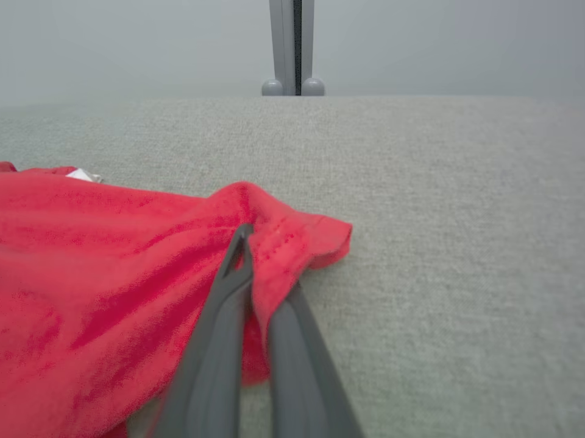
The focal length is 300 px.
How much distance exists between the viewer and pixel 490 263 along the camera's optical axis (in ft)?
0.445

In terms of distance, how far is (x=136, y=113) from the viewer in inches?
9.69

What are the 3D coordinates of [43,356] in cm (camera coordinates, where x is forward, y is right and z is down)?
(9.9, -9.2, 5.2)

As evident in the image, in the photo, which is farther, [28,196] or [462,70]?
[462,70]

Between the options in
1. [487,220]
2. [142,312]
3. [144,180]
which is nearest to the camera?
[142,312]

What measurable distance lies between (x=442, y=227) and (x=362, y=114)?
0.112m

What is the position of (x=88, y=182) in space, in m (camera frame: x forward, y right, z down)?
(0.154, -0.114, -0.021)

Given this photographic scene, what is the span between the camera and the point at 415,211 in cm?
15.5

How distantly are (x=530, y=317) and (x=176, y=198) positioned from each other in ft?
0.528

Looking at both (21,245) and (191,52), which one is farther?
(191,52)

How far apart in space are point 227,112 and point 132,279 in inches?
6.58

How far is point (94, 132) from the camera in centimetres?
22.1

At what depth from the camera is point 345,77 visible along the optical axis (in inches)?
19.51

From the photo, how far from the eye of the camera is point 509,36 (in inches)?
16.91

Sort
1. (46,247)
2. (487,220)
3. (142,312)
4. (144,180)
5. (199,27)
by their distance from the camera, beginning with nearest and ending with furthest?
(142,312) < (46,247) < (487,220) < (144,180) < (199,27)

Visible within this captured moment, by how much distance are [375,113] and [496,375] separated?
6.96 inches

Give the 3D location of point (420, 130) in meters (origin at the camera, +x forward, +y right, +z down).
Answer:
(0.207, 0.084, -0.059)

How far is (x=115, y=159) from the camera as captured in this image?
19.2cm

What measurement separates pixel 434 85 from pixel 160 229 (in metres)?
0.507

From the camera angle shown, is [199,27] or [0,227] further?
[199,27]

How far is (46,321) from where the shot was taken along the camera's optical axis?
10.5cm

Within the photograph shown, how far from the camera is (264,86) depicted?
51.2 centimetres
